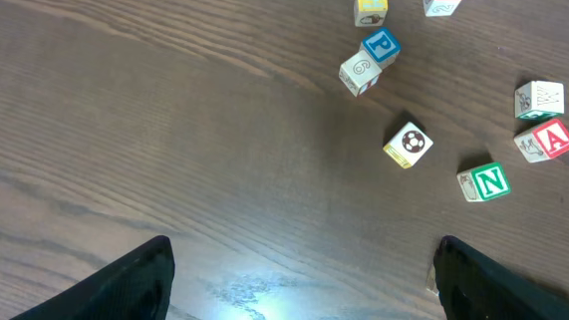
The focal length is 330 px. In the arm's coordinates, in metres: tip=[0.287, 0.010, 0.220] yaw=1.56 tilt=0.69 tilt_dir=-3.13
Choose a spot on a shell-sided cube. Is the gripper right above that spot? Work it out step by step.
Shell-sided cube: pixel (371, 1)
Where the gripper would land: (302, 228)
Gap right in the image ≈ 0.069 m
Gap up in the image ≈ 0.228 m
Image right, in the arm's axes = (cos(yaw), sin(yaw)) = (cos(1.56), sin(1.56)) = (0.011, 1.000)
Image up, in the arm's axes = (-sin(yaw), cos(yaw)) = (-1.000, 0.011)
Move = gap right * image right + gap up * image up = 0.069 * (0.011, 1.000) + 0.228 * (-1.000, 0.011) = (-0.227, 0.072) m
Goal = tip + move = (0.287, 0.010) + (-0.227, 0.072) = (0.060, 0.082) m
Distance to move = sqrt((-0.227)^2 + 0.072^2) = 0.238 m
Lined up (within 0.02 m)? 0.238 >= 0.02, so no
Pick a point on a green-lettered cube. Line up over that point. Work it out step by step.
Green-lettered cube: pixel (483, 181)
Where the gripper would land: (302, 228)
Gap right in the image ≈ 0.164 m
Gap up in the image ≈ 0.044 m
Image right, in the arm's axes = (cos(yaw), sin(yaw)) = (cos(1.56), sin(1.56)) = (0.011, 1.000)
Image up, in the arm's axes = (-sin(yaw), cos(yaw)) = (-1.000, 0.011)
Move = gap right * image right + gap up * image up = 0.164 * (0.011, 1.000) + 0.044 * (-1.000, 0.011) = (-0.042, 0.164) m
Goal = tip + move = (0.287, 0.010) + (-0.042, 0.164) = (0.245, 0.174) m
Distance to move = sqrt((-0.042)^2 + 0.164^2) = 0.169 m
Lined up before the move (within 0.02 m)? 0.169 >= 0.02, so no
